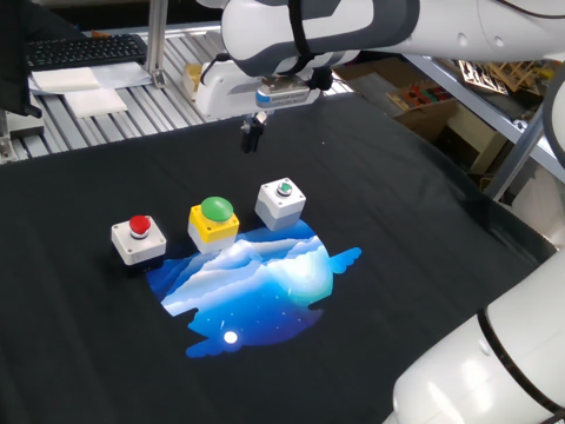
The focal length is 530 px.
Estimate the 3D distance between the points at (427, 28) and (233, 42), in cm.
22.4
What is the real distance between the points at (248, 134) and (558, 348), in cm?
55.1
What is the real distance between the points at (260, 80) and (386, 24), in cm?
32.3
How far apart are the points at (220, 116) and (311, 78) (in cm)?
15.4
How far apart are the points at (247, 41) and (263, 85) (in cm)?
20.2
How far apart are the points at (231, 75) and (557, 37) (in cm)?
43.8
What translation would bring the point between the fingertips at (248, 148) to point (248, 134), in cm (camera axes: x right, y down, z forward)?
0.3, -1.8, -3.3
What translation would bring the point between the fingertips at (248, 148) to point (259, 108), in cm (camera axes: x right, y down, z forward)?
2.2, -5.0, -8.0
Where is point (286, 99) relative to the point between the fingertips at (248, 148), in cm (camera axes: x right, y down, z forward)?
6.2, -6.8, -6.2
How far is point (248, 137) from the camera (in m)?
0.845
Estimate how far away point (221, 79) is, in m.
0.719
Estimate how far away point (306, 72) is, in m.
0.782
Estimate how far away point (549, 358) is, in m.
0.439
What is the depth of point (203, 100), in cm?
74.5
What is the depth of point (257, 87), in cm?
76.8
